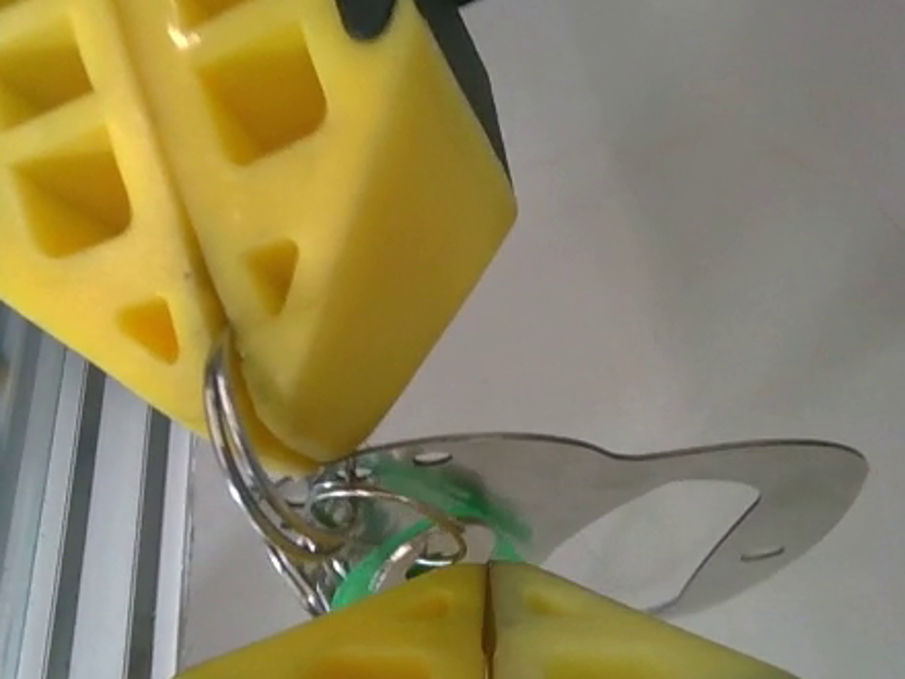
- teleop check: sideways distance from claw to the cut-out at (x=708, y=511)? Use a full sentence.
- The side-to-side move that centers the gripper on the cut-out at (x=708, y=511) is 2.6 inches right.
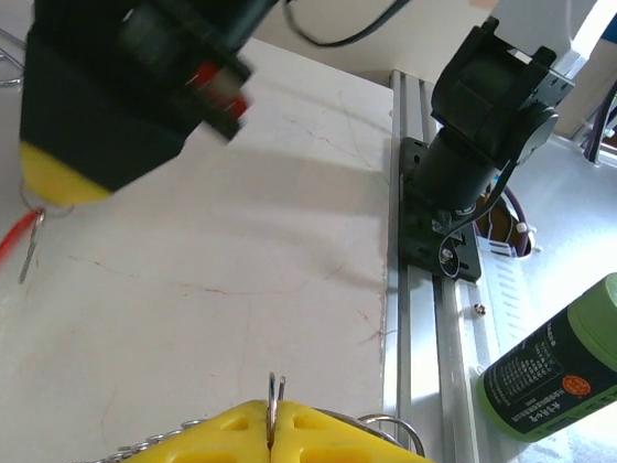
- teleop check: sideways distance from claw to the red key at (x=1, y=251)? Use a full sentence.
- The side-to-side move that centers the gripper on the red key at (x=1, y=251) is 6.4 inches left.
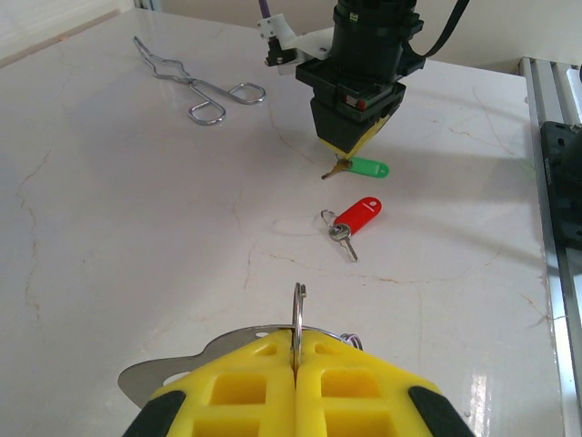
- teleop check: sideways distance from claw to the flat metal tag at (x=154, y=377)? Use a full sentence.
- The side-to-side move that centers the gripper on the flat metal tag at (x=154, y=377) is 3.4 inches left.
